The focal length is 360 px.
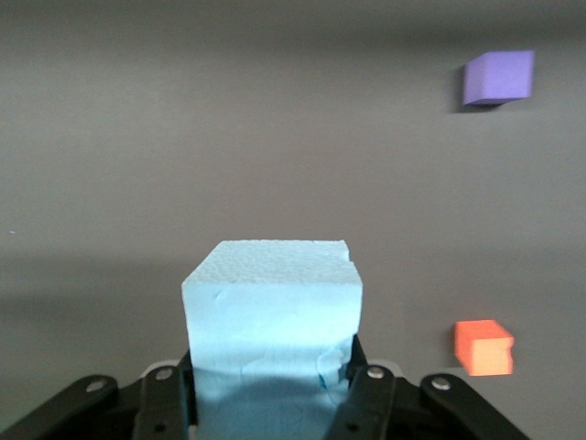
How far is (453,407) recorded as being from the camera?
9.6 cm

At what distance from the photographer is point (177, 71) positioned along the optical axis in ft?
1.780

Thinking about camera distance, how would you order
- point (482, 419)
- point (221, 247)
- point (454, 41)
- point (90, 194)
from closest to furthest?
point (482, 419), point (221, 247), point (454, 41), point (90, 194)

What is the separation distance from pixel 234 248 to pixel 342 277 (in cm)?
5.9

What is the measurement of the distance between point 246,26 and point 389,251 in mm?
415

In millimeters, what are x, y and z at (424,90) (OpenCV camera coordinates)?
(196, -199, 536)

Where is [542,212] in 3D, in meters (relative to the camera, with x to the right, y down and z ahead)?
(0.396, -0.015, 0.563)

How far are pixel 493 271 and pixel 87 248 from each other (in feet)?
2.244

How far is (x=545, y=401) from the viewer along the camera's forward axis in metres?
0.621

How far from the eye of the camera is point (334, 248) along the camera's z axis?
0.167m

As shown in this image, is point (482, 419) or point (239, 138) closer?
point (482, 419)

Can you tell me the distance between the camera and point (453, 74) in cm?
53.0

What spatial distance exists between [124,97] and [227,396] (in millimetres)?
560

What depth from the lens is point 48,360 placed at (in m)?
0.637

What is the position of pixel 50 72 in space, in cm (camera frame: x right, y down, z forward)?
(-38.3, -23.2, 54.9)

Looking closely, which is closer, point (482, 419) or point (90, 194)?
point (482, 419)

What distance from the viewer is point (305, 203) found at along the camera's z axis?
57.3 centimetres

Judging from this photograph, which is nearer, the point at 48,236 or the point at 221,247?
the point at 221,247

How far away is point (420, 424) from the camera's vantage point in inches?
4.04

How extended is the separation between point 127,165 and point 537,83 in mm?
648

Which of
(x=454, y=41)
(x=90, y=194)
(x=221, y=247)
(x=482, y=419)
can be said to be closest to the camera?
(x=482, y=419)

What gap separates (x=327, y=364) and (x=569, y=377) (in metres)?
0.718

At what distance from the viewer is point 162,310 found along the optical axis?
613 millimetres
